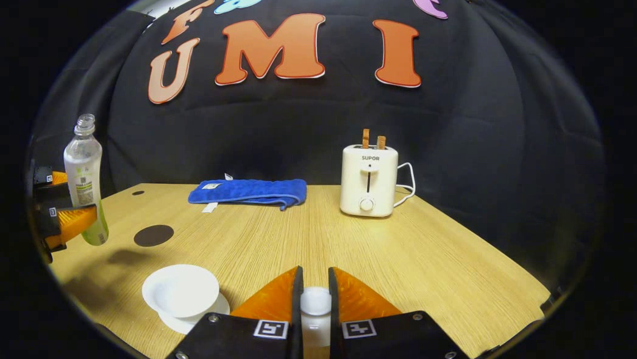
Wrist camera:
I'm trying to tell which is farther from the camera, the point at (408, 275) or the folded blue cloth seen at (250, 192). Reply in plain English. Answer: Of the point at (408, 275) and the folded blue cloth seen at (250, 192), the one with the larger depth is the folded blue cloth seen at (250, 192).
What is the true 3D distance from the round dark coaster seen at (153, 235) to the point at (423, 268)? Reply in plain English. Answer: The actual distance between the round dark coaster seen at (153, 235) and the point at (423, 268) is close to 50.6 centimeters.
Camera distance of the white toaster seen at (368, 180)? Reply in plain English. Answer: As far as I can tell, the white toaster seen at (368, 180) is 41.6 centimeters from the camera.
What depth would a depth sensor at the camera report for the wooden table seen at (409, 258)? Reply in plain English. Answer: The range from the camera to the wooden table seen at (409, 258) is 26.4 centimeters.
